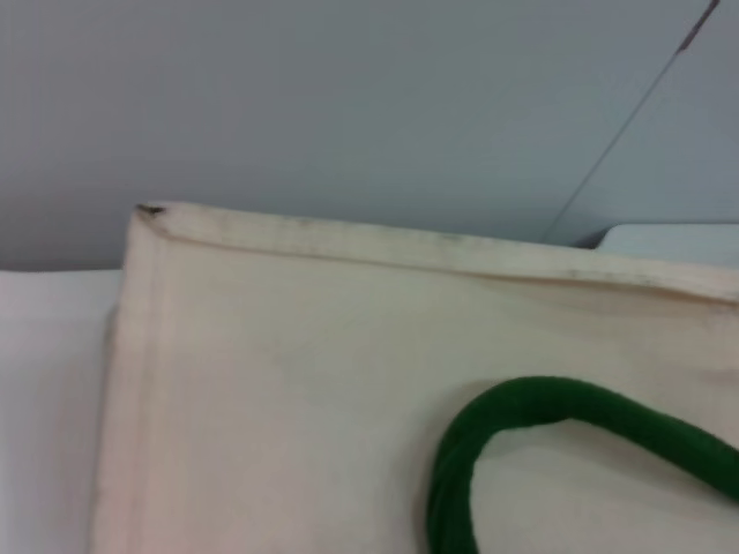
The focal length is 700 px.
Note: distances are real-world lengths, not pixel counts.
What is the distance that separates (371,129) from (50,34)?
11.9 centimetres

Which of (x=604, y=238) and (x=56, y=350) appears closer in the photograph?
(x=56, y=350)

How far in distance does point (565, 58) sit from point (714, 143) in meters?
0.121

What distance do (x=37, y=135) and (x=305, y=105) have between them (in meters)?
0.091

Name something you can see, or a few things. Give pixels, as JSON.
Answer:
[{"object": "handbag", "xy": [289, 381]}]

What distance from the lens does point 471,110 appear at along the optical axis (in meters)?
0.289

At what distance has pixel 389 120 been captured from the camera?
27.9 cm

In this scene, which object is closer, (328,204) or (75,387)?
(75,387)

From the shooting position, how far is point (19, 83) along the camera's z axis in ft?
0.714

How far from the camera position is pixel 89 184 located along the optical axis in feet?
0.843

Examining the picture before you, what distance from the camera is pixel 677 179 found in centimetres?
37.4

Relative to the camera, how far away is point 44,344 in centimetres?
22.6

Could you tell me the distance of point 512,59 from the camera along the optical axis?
275 mm

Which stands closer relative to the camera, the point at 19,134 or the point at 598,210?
the point at 19,134

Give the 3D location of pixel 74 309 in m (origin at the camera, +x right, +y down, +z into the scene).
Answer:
(-0.096, 0.010, 0.236)

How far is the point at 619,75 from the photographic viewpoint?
0.302 metres

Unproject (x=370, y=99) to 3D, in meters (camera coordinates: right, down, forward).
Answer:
(0.003, -0.068, 0.267)

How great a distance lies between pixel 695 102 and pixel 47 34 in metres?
0.273
